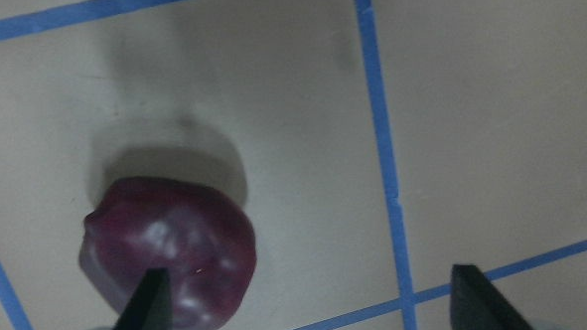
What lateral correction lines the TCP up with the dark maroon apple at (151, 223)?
72mm left
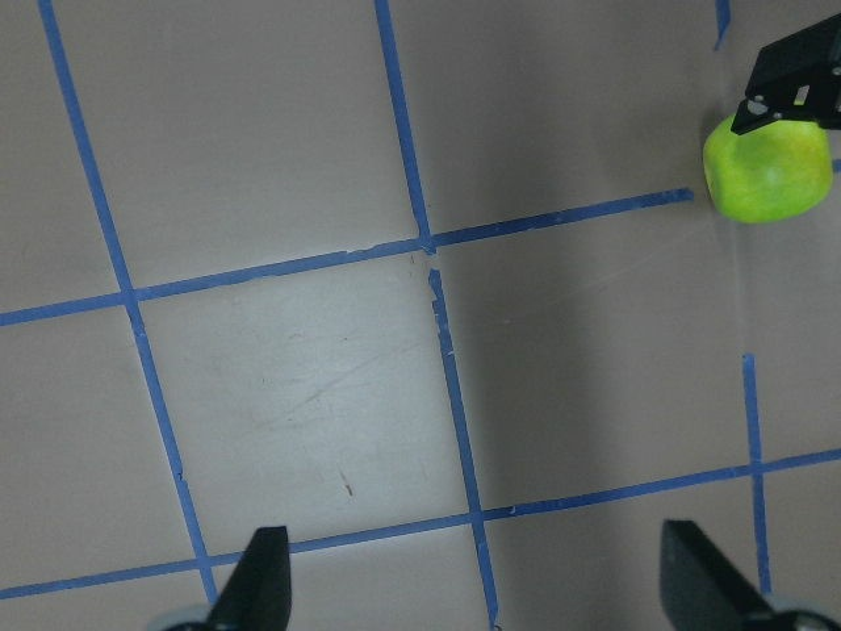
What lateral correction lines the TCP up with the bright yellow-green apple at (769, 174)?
215mm right
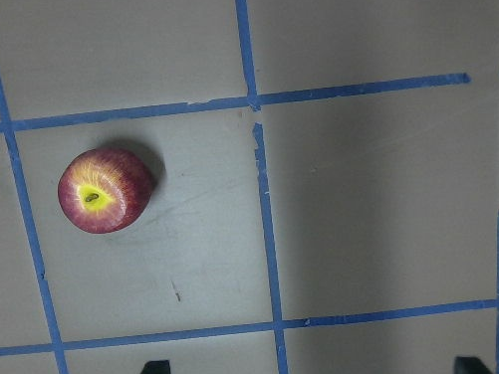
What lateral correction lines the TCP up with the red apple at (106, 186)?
160mm left
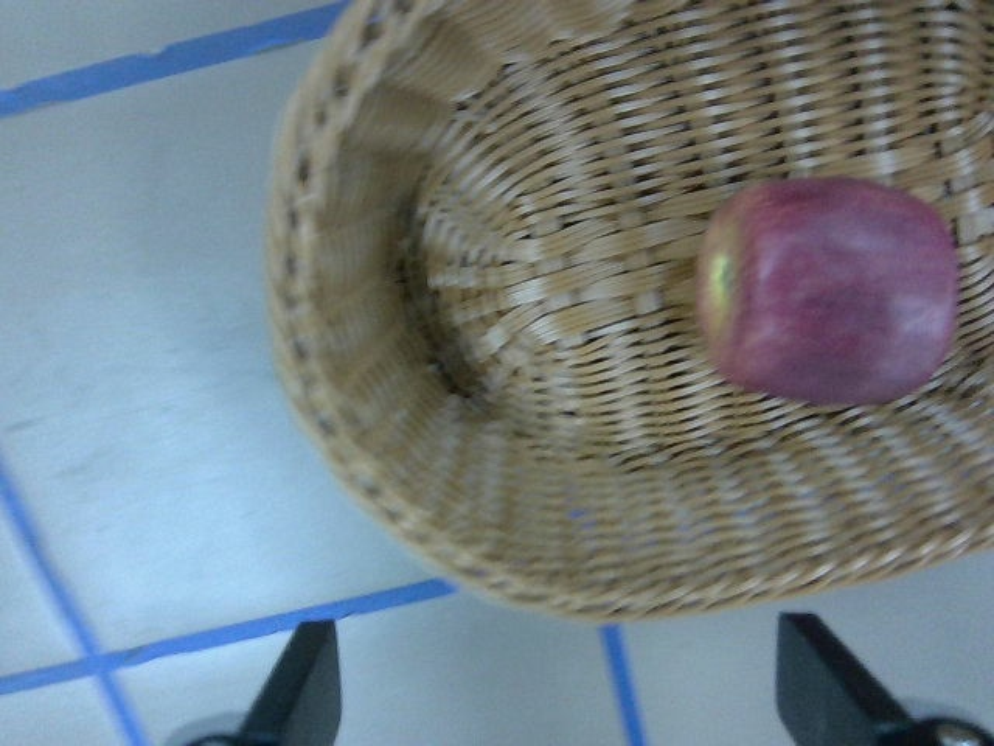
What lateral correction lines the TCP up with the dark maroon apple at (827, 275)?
84mm right
